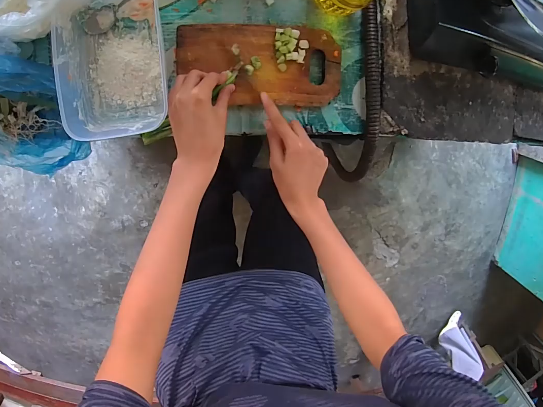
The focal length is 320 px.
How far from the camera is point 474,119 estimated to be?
0.531 meters

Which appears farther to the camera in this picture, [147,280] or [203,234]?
[203,234]

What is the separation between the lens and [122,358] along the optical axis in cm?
25.2

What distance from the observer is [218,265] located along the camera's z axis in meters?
0.642

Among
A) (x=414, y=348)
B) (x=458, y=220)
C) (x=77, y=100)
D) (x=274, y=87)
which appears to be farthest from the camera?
(x=458, y=220)

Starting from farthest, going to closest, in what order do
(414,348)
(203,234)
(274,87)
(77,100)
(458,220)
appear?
1. (458,220)
2. (203,234)
3. (274,87)
4. (77,100)
5. (414,348)

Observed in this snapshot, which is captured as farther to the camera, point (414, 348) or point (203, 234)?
point (203, 234)

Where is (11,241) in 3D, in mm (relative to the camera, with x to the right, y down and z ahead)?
(-1336, 241, 1237)

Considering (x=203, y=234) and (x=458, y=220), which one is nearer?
(x=203, y=234)

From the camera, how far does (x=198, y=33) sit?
368mm

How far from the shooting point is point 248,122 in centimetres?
44.3

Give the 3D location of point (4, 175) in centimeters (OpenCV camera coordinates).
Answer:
(-125.4, -10.1, 110.5)

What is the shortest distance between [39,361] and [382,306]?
234.2 centimetres

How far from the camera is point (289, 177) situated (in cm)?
40.8

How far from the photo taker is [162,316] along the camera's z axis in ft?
1.016

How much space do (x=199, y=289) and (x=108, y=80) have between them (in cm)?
36.8

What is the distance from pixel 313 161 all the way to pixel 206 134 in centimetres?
15.4

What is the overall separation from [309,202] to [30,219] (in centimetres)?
145.2

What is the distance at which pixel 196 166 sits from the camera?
13.51 inches

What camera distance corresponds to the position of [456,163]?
162.0 centimetres

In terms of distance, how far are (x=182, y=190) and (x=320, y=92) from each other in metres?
0.248

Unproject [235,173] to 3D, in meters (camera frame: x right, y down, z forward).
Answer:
(-0.141, -0.119, 1.229)

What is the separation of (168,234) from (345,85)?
1.114 ft
